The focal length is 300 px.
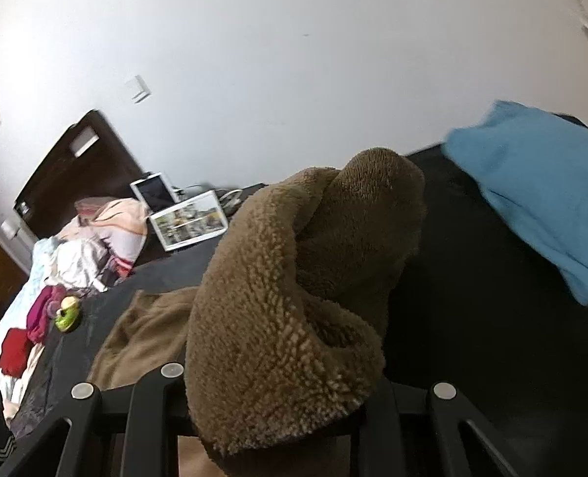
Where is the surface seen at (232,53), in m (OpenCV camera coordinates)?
(-0.175, -0.567, 0.787)

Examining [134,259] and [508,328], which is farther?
[134,259]

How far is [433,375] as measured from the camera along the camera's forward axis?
0.21 metres

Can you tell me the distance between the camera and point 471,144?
31.7cm

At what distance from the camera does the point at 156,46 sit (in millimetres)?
795

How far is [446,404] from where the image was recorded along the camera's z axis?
0.216ft

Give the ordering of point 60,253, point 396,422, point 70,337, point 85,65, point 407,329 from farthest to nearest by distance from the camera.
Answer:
point 60,253 > point 85,65 > point 70,337 > point 407,329 > point 396,422

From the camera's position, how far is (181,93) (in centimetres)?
91.2

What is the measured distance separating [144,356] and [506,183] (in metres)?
0.45

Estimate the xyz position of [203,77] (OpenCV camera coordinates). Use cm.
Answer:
(-28.4, -52.6, 85.8)

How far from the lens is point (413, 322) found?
25.3 centimetres

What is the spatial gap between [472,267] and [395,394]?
23.9cm

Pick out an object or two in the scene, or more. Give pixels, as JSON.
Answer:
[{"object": "blue cloth", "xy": [552, 193]}]

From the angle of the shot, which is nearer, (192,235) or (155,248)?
(192,235)

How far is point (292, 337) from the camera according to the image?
2.56 inches

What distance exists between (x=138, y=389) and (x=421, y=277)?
27.5cm

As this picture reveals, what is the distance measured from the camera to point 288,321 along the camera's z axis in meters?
0.07

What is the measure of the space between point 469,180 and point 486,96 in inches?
23.67
